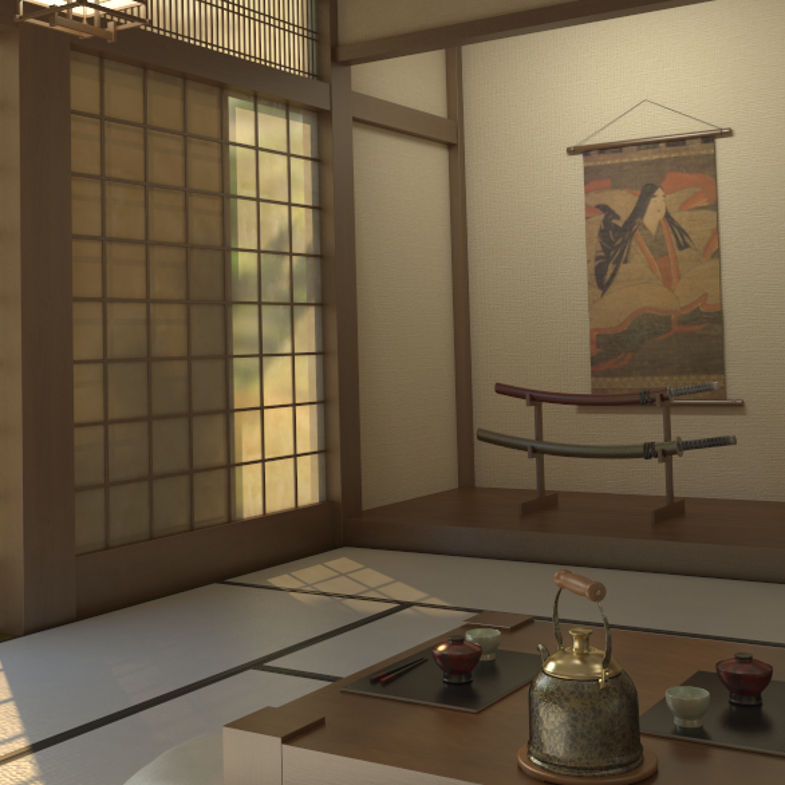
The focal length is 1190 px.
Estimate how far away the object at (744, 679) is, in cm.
215.6
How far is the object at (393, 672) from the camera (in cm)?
242.1
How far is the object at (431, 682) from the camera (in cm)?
239.2
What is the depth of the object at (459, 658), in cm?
234.0
